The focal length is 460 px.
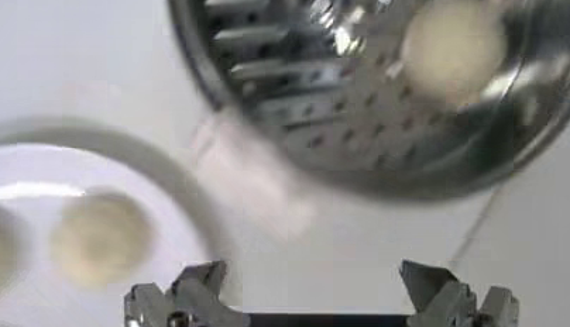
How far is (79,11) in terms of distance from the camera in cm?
42.4

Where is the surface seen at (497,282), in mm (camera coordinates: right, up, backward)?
(254, -142, -546)

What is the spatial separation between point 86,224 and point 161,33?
7.64 inches

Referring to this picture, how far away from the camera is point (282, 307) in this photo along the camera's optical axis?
49.3 centimetres

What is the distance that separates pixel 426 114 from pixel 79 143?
31.1 cm

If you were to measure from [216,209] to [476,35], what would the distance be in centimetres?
28.7

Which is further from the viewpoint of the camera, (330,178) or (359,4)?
(359,4)

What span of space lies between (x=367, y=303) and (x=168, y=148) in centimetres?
27.6

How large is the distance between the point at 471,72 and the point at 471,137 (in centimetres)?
5.1

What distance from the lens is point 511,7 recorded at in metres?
0.36

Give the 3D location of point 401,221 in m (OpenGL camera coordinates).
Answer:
(0.131, -0.066, -0.520)

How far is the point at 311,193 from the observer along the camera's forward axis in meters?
0.49

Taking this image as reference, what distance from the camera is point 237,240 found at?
476 mm

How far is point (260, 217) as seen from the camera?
480 millimetres

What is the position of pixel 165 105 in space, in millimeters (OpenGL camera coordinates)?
(-115, 57, -449)

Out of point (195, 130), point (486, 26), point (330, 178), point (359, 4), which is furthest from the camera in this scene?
point (195, 130)

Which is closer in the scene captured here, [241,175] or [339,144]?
[339,144]

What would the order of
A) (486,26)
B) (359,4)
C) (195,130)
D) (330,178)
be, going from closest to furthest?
(330,178) → (486,26) → (359,4) → (195,130)

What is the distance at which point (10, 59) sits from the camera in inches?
16.27

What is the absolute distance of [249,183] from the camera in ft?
1.55

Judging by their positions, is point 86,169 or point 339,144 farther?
point 86,169

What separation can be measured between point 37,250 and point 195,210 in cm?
14.7

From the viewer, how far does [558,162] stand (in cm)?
56.3
